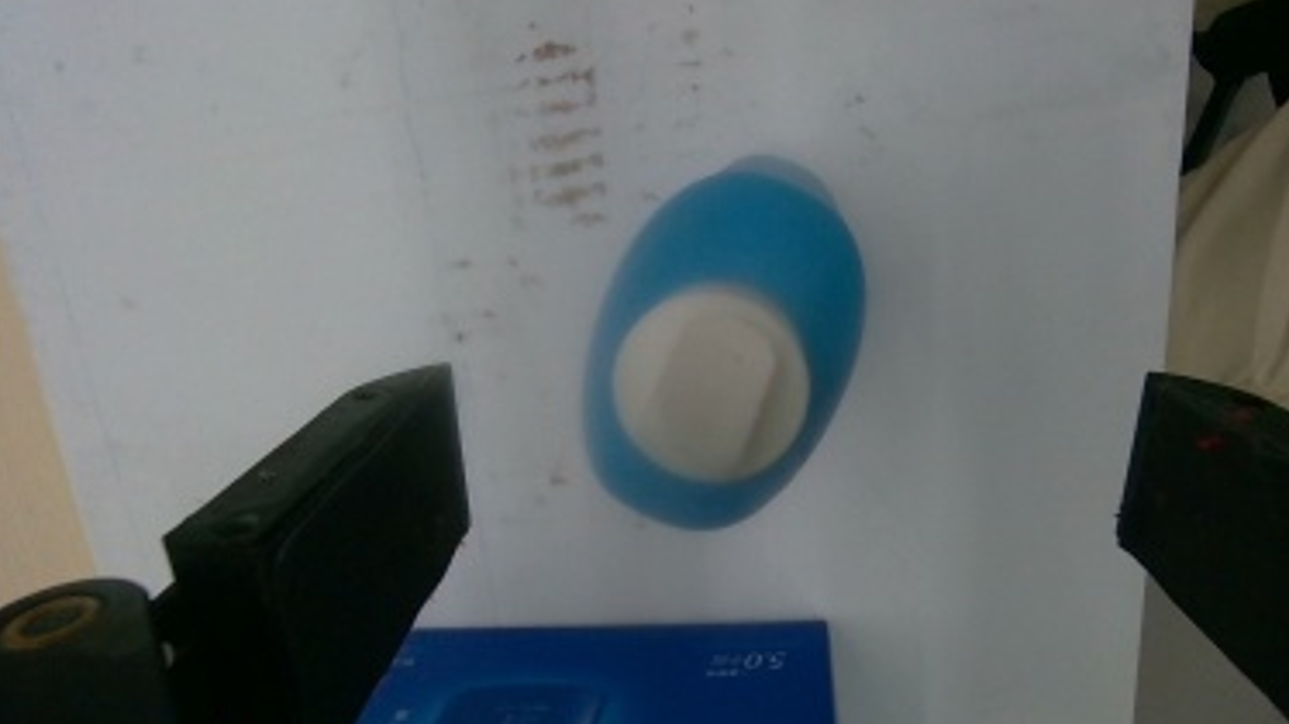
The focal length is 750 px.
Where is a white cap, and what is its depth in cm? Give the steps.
Position in the image: (711, 374)
Endpoints: (645, 316), (781, 452)
Size in the image = √((781 − 645)² + (452 − 316)²) = 192 px
True size ≈ 3.2 cm
Depth = focal length × true size / size in the image = 750 × 3.2 / 192 = 12.5 cm
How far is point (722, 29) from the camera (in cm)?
29.2
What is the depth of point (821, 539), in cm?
33.4
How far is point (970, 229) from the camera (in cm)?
30.3
